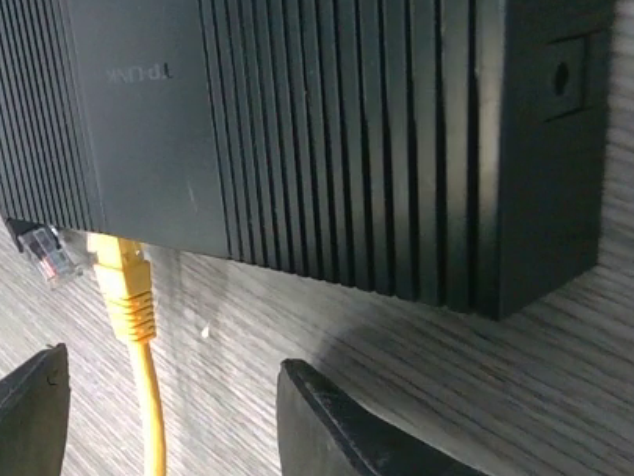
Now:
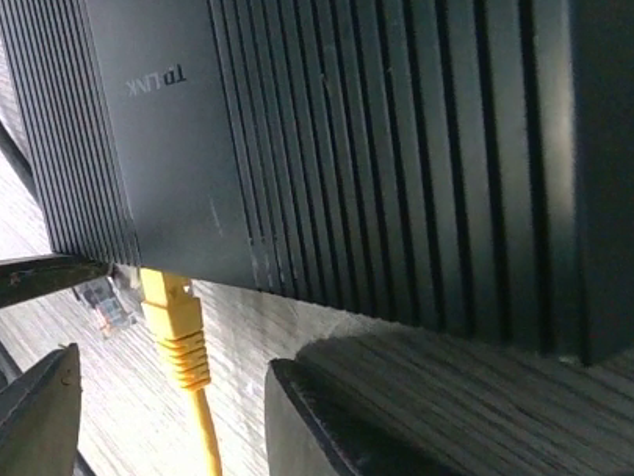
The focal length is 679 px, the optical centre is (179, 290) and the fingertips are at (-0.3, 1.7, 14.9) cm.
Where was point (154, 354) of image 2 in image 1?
[99, 307]
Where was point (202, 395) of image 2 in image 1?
[148, 347]
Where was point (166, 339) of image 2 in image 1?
[120, 298]
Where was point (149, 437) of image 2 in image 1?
[85, 388]
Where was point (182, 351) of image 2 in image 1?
[133, 309]
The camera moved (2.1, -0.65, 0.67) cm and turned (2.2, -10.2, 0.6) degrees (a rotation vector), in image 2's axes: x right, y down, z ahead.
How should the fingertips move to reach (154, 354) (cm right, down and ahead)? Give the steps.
In image 1: (99, 307)
Lens distortion: small
With the camera's turn undone = (99, 307) rotated by (-2.2, 10.2, -0.6) degrees = (221, 333)
Parallax in x = 221 - 154 = 67 px
Pixels from centre = 221 - 179 = 42 px
Depth = (focal length * move right - pixels from centre * move ahead) / parallax = (679 * 2.1 - 42 * 0.67) / 67 = (1425.9 - 28.14) / 67 = 1397.76 / 67 = 20.9 cm
Right of the camera = (x - centre x) * depth / focal length = (154 - 179) * 20.9 / 679 = -0.8 cm
Down from the camera = (y - centre y) * depth / focal length = (354 - 290) * 20.9 / 679 = 2.0 cm
From the fingertips = (right, down, depth) - fingertips = (-0.8, 2.0, 20.9) - (-0.3, 1.7, 14.9) = (-0.5, 0.3, 6.0) cm
Between the fingers? no
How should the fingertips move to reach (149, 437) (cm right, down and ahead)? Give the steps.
In image 1: (85, 388)
Lens distortion: small
With the camera's turn undone = (85, 388) rotated by (-2.2, 10.2, -0.6) degrees = (207, 414)
Parallax in x = 207 - 149 = 58 px
Pixels from centre = 207 - 179 = 28 px
Depth = (focal length * move right - pixels from centre * move ahead) / parallax = (679 * 2.1 - 28 * 0.67) / 58 = (1425.9 - 18.76) / 58 = 1407.14 / 58 = 24.3 cm
Right of the camera = (x - centre x) * depth / focal length = (149 - 179) * 24.3 / 679 = -1.1 cm
Down from the camera = (y - centre y) * depth / focal length = (437 - 290) * 24.3 / 679 = 5.3 cm
From the fingertips = (right, down, depth) - fingertips = (-1.1, 5.3, 24.3) - (-0.3, 1.7, 14.9) = (-0.8, 3.6, 9.4) cm
Between the fingers? no
